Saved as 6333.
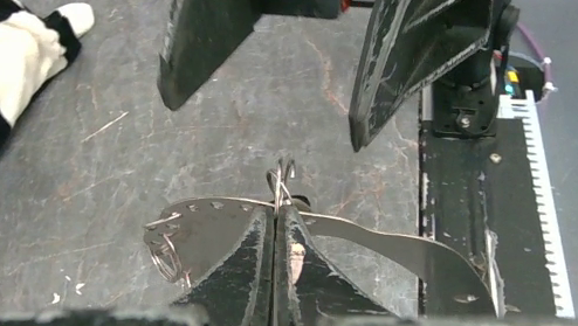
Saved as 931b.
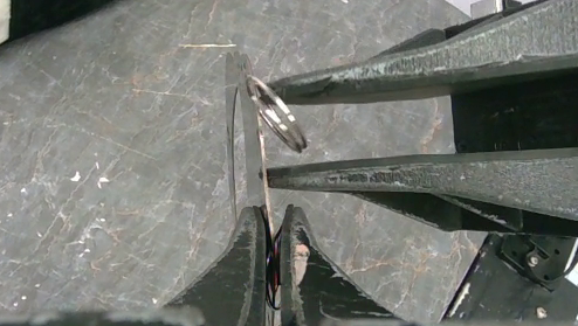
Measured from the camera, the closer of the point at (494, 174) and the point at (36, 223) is the point at (494, 174).
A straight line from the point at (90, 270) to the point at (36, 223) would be 6.5 centimeters long.
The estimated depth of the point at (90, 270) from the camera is 43.0 centimeters.
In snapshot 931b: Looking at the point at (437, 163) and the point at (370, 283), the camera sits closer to the point at (437, 163).
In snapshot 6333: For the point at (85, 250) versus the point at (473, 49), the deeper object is the point at (85, 250).
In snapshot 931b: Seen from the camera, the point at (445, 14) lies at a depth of 77.3 centimeters.
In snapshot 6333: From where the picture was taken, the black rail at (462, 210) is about 51.7 centimeters away.
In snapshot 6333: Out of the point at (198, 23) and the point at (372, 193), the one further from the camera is the point at (372, 193).
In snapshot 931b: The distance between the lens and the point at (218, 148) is 53.1 centimeters.
